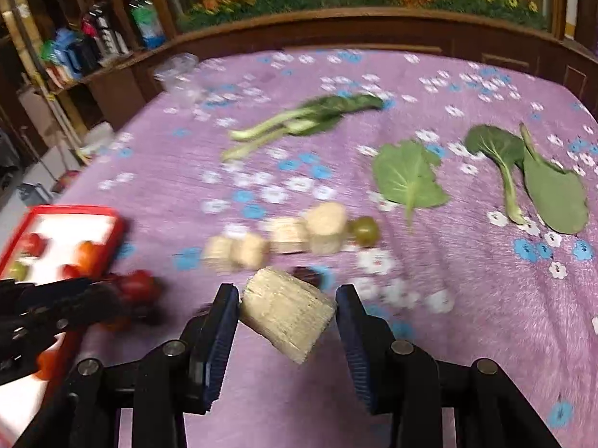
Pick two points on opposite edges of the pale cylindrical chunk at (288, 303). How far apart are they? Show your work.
Real size ≈ 2.8 cm
Edges: (265, 338), (303, 281)
Size in pixels = √((303 - 265)² + (338 - 281)²) = 69 px
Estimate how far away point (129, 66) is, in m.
1.201
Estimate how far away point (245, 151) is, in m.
0.356
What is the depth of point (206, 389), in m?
0.068
